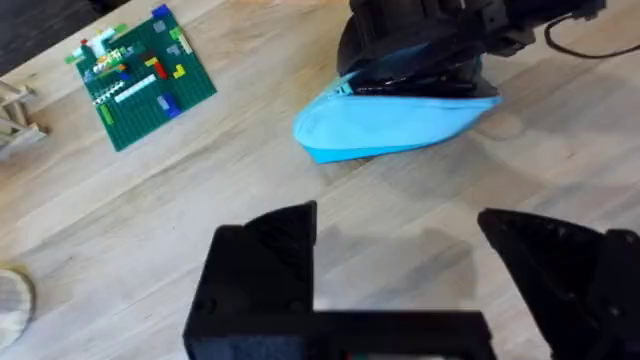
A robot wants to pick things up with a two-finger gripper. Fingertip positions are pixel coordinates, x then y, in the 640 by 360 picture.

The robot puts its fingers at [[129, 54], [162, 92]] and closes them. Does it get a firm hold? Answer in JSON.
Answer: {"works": false, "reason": "finger_hits_object"}

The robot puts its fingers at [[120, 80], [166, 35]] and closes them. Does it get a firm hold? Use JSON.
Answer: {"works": false, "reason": "finger_hits_object"}

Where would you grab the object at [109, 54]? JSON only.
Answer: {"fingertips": [[105, 89], [148, 41]]}

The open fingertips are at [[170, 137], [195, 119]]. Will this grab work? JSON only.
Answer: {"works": false, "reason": "misses"}

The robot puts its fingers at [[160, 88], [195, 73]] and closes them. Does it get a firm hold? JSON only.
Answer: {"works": false, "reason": "misses"}

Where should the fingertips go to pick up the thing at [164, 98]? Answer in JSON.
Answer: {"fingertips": [[157, 114], [183, 98]]}

